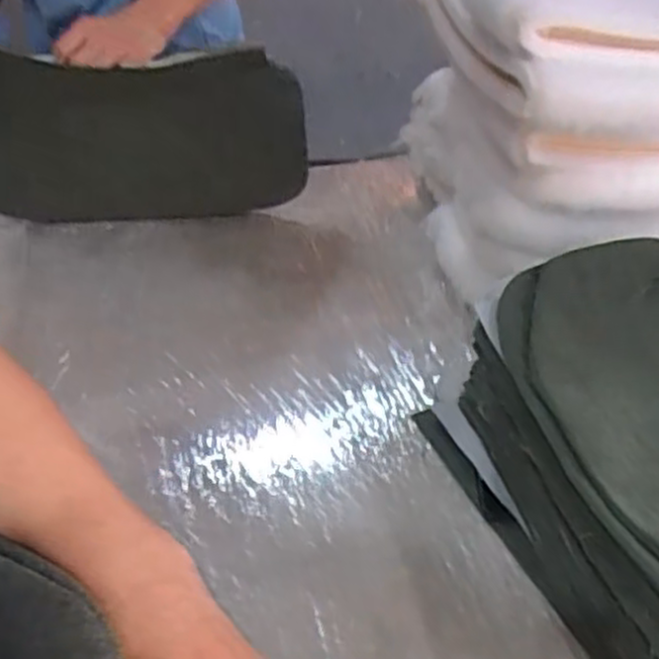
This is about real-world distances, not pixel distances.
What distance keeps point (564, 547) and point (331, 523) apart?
22.7 cm

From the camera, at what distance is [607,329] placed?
699 millimetres

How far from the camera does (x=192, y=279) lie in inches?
41.41

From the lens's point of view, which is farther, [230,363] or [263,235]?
[263,235]

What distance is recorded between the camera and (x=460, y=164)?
3.203ft

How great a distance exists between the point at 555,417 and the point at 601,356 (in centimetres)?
9.8

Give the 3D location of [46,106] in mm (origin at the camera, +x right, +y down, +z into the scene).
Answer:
(-339, -263, 1020)

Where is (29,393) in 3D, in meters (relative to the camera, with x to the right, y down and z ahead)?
(-0.148, 0.034, 0.393)

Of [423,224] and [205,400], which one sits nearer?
[205,400]

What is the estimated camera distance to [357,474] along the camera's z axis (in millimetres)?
780

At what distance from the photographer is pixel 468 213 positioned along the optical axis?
3.082 ft

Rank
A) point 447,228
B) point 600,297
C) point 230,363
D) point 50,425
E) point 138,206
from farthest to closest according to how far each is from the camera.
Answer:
point 138,206 → point 447,228 → point 230,363 → point 600,297 → point 50,425

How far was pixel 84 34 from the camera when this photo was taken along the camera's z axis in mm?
1024

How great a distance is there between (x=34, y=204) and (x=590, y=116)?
77.2 centimetres

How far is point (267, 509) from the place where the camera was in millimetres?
761

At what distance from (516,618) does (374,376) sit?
0.36 metres

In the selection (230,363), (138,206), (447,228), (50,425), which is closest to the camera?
(50,425)

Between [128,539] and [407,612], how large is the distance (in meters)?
0.36

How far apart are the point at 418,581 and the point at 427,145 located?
66.0 centimetres

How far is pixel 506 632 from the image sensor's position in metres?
0.61

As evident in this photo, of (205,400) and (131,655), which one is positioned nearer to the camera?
(131,655)

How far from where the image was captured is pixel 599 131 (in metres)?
0.76

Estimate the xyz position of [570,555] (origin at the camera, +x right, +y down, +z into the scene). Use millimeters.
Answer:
(213, 199, 625)
